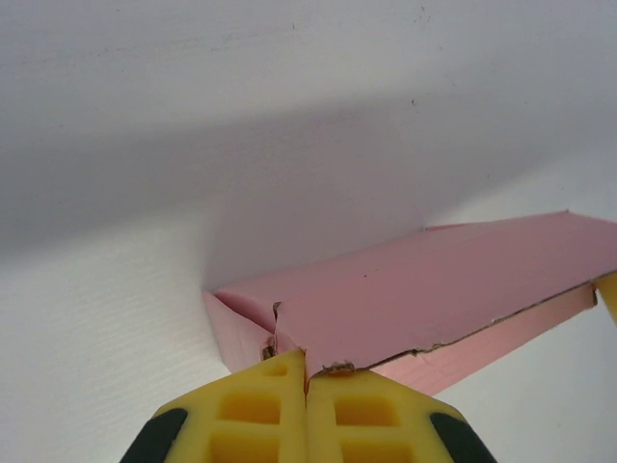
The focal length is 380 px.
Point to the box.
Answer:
[434,289]

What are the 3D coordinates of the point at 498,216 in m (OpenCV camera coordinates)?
(0.147, -0.011, 0.286)

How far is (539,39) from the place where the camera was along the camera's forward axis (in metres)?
0.32

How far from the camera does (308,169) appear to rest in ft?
0.74

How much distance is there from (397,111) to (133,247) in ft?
0.61

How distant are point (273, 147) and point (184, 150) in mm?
49

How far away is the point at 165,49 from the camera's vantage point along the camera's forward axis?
19.6cm

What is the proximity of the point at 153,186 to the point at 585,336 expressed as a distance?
355mm

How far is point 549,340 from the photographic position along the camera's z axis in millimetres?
297

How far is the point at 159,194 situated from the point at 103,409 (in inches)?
4.11

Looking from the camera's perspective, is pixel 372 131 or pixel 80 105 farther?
pixel 372 131

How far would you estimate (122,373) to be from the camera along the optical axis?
178 mm

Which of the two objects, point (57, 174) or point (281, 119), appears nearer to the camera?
point (57, 174)

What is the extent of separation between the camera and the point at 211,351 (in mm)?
195

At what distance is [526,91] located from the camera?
31.0cm

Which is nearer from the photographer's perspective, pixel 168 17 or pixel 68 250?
pixel 68 250

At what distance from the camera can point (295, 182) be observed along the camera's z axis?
0.724 feet

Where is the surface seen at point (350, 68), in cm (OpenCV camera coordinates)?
(2.9, -10.5, 24.2)
